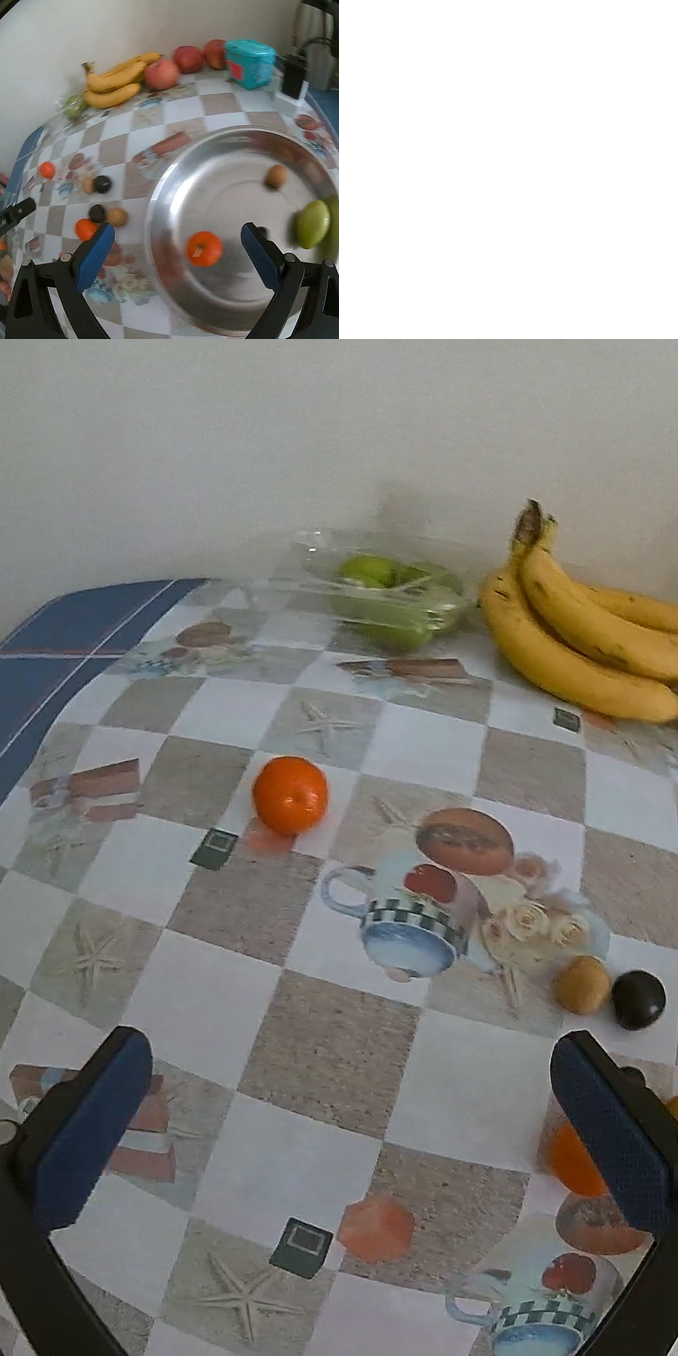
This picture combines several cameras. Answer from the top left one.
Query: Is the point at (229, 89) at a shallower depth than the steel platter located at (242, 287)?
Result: no
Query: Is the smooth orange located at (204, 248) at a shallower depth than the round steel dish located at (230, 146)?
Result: yes
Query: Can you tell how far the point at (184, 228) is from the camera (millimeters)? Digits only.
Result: 176
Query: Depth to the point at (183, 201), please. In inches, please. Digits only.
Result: 7.5
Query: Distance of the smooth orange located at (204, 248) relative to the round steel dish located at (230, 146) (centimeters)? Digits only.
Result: 12.6
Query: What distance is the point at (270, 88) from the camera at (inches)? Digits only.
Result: 9.8
